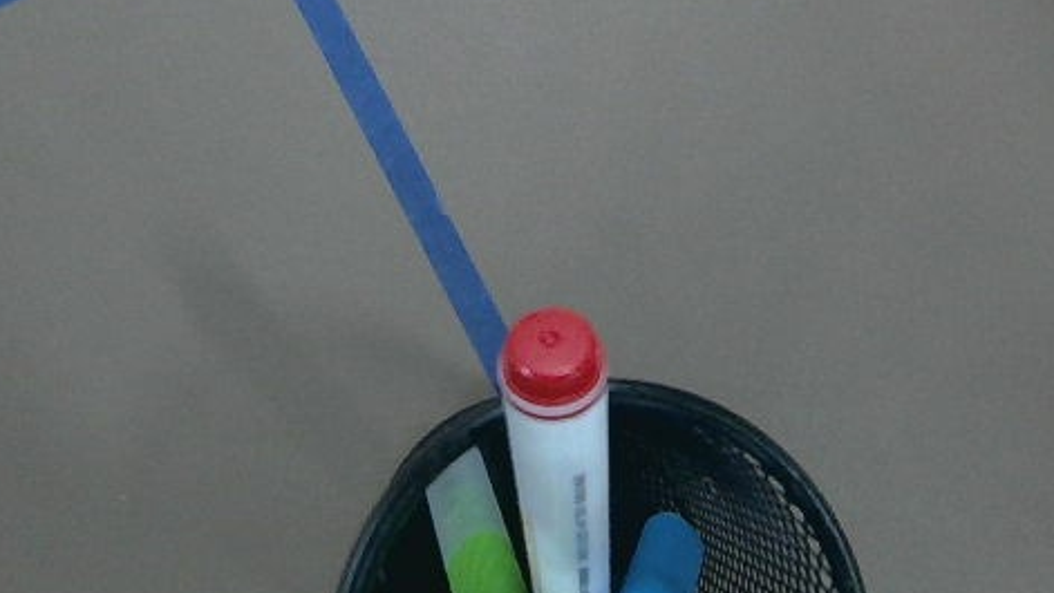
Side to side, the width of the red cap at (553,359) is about 1.5 cm.
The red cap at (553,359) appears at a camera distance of 14.4 cm.
